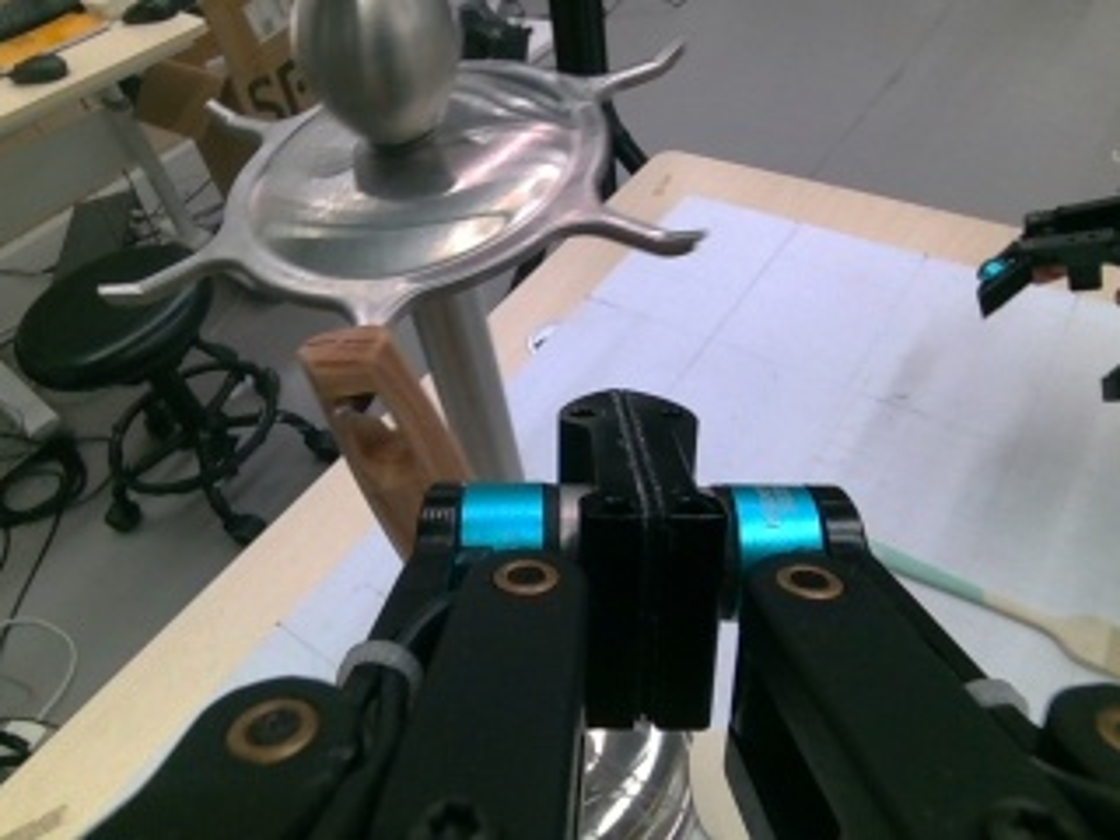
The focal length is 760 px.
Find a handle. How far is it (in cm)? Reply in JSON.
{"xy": [400, 449], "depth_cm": 13.8}
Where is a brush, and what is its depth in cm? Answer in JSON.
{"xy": [1111, 649], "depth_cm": 44.8}
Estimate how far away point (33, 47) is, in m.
1.433
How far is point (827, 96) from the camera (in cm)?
210.6
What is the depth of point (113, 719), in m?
0.520
